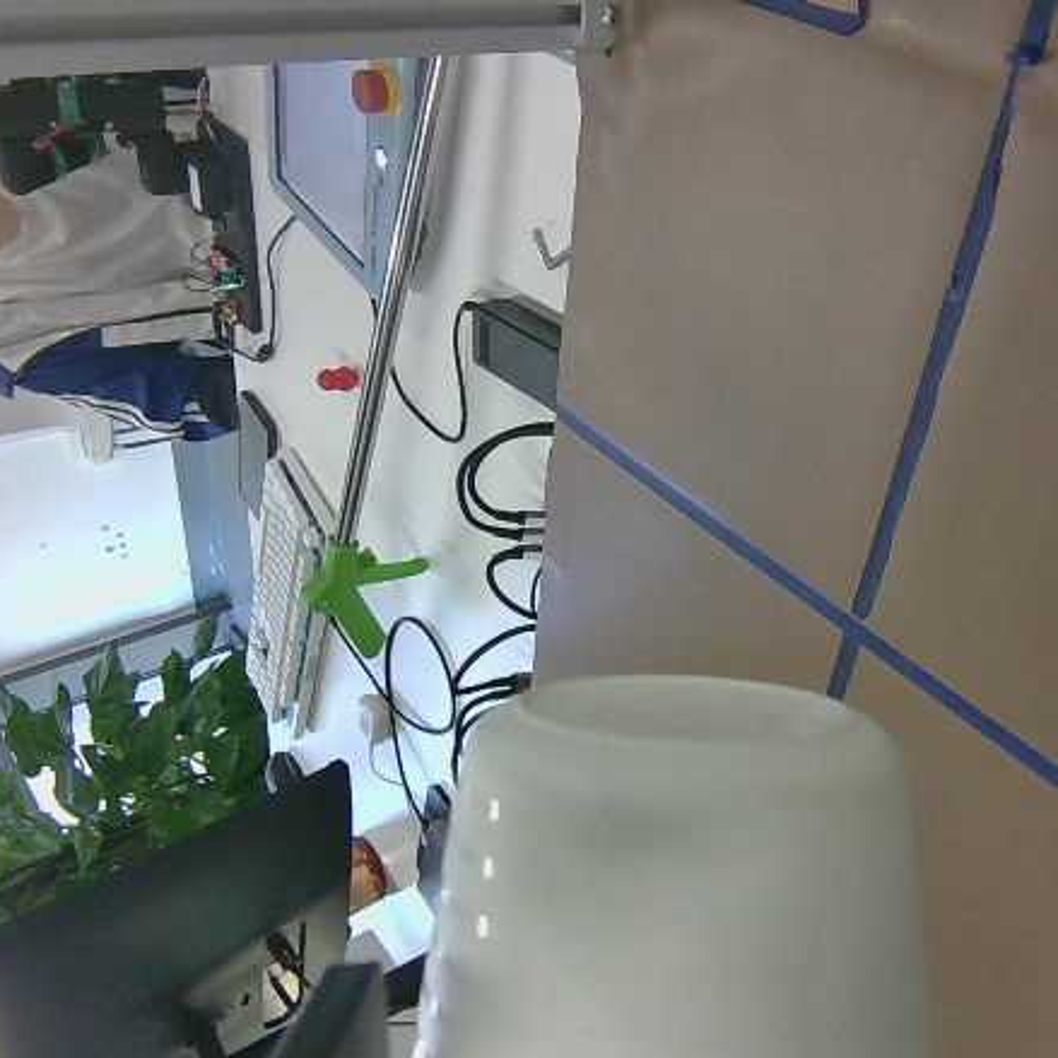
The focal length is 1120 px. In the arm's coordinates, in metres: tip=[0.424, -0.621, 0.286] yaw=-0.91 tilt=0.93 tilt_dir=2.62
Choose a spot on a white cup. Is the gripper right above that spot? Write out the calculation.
White cup: at (673, 970)
Spot straight below the gripper: right of the picture
Offset right in the picture ≈ 0.018 m, after correcting for the viewing angle (in raw pixels, the point is left of the landing spot)
Offset up in the picture ≈ 0.029 m
Picture right, in the arm's axes = (cos(yaw), sin(yaw)) = (cos(-0.91), sin(-0.91)) = (0.614, -0.790)
Picture up, in the arm's axes = (-sin(yaw), cos(yaw)) = (0.790, 0.614)
Move = offset right * picture right + offset up * picture up = 0.018 * (0.614, -0.790) + 0.029 * (0.790, 0.614) = (0.034, 0.004) m
Target = tip + move = (0.424, -0.621) + (0.034, 0.004) = (0.458, -0.617) m
Distance to move = sqrt(0.034^2 + 0.004^2) = 0.034 m
Lined up (within 0.02 m)? 0.034 >= 0.02, so no
